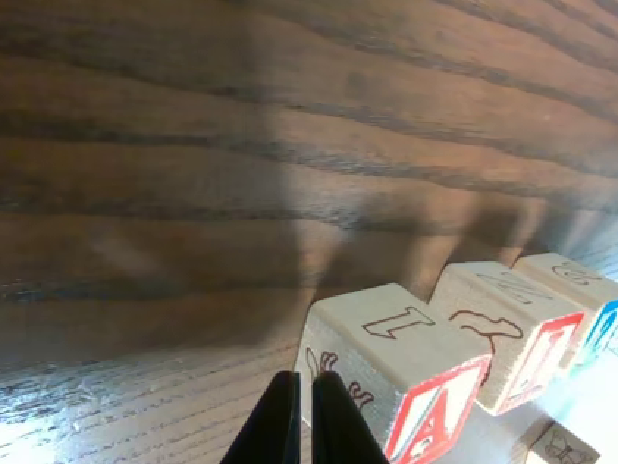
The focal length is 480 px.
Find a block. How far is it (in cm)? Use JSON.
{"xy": [411, 366], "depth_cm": 9.2}
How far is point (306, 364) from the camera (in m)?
0.110
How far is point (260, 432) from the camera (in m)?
0.068
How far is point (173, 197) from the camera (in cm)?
7.6
